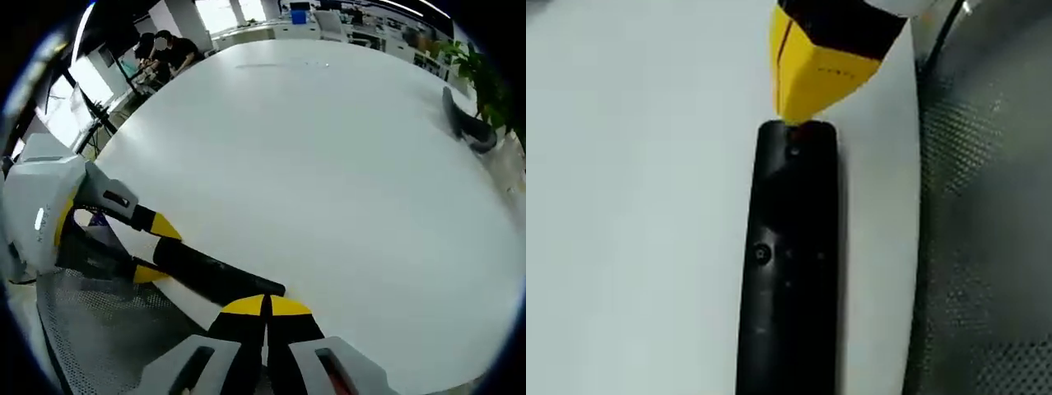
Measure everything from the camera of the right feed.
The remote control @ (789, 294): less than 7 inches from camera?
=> yep
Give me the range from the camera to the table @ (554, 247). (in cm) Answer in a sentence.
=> Measured from the camera, the table @ (554, 247) is 15.0 centimetres away.
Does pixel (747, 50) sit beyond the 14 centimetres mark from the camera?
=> yep
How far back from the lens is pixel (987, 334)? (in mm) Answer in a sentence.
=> Relative to the camera, pixel (987, 334) sits at a depth of 119 millimetres.
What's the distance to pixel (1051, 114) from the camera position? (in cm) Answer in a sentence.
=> The estimated depth of pixel (1051, 114) from the camera is 10.7 centimetres.
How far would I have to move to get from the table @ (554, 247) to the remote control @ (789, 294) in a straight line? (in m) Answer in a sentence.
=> Measured in 3D, the distance from the table @ (554, 247) to the remote control @ (789, 294) is 0.137 metres.
